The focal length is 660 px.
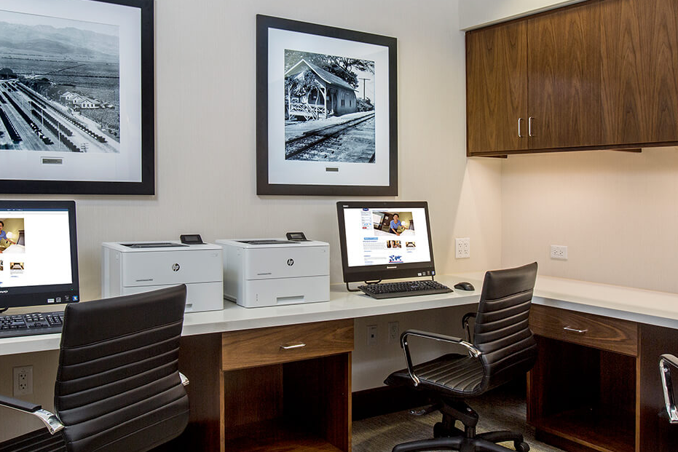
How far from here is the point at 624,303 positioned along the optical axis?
2855 millimetres

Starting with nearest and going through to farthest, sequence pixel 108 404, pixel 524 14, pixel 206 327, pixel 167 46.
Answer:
pixel 108 404
pixel 206 327
pixel 167 46
pixel 524 14

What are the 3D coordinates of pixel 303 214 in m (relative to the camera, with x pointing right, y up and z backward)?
(-0.18, 0.06, -3.28)

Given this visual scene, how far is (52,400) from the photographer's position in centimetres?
265

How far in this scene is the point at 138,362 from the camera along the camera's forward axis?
1.92 metres

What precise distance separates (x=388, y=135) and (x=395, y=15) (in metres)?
0.67

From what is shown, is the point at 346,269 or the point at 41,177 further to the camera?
the point at 346,269

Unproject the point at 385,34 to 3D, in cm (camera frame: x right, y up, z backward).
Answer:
(25, 104, -352)

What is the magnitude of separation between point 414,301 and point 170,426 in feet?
4.03

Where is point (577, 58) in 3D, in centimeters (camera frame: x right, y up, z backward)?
(119, 83, -321)

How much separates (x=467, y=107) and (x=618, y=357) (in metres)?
1.58

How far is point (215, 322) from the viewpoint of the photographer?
2.37 m

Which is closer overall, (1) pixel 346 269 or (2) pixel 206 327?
(2) pixel 206 327

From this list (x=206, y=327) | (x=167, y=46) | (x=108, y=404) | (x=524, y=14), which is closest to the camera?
(x=108, y=404)

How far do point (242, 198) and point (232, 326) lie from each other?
825 millimetres

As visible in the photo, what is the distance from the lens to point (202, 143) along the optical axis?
9.69ft

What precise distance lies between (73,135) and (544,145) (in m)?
2.26

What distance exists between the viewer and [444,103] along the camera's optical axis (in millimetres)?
3766

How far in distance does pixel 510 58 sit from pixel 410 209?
1.04m

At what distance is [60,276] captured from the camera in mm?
2382

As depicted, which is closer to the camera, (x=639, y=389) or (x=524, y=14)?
(x=639, y=389)

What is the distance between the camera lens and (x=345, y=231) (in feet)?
10.2

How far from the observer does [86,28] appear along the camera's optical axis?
2641 millimetres
